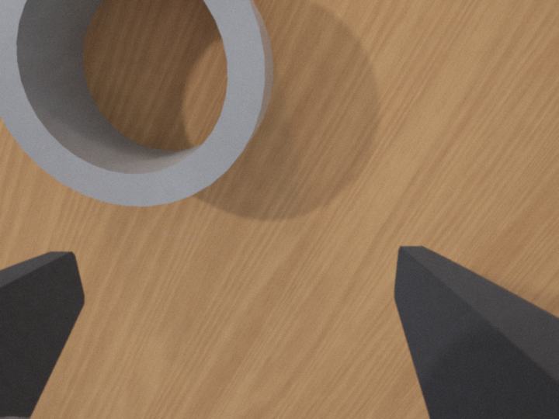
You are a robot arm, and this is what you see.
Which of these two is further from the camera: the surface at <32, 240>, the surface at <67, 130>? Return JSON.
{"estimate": "surface at <32, 240>"}
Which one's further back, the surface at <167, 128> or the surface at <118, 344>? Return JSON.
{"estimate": "surface at <118, 344>"}
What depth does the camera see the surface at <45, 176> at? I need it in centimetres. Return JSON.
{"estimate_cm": 21.4}
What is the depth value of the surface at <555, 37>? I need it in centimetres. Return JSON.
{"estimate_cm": 18.2}
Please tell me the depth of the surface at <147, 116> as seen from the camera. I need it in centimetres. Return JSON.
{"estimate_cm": 20.2}
